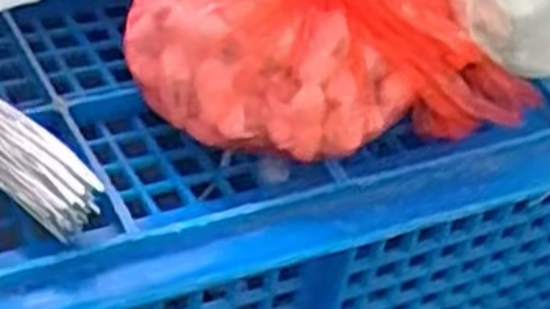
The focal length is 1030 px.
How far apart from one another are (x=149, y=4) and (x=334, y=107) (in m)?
0.085

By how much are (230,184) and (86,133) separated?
66 millimetres

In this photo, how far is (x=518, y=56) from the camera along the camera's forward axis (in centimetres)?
46.5

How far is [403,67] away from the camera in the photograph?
0.433m

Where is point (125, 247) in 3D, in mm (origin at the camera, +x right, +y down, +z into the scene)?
(-56, 35, 385)

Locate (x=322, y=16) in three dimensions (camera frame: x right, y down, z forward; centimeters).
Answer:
(1.9, -5.5, 41.4)

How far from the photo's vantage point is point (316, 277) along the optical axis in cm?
44.1

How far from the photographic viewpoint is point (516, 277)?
0.530 metres

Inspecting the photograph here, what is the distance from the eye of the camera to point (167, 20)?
1.322 ft

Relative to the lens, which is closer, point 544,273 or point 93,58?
point 93,58

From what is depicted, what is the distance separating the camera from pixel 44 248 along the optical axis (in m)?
0.375

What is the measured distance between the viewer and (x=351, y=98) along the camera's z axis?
16.19 inches

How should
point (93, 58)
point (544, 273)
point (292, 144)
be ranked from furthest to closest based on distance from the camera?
point (544, 273), point (93, 58), point (292, 144)

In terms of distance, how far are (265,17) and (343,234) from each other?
9.1 cm

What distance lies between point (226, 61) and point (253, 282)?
0.091m

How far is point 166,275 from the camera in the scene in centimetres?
38.1

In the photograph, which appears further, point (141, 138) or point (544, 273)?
point (544, 273)

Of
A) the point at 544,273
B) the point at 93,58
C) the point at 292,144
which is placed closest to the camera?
the point at 292,144

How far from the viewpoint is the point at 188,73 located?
1.341 ft

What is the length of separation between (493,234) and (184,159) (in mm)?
150

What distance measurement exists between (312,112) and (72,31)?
155 millimetres

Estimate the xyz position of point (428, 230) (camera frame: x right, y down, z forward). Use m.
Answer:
(0.066, 0.033, 0.457)
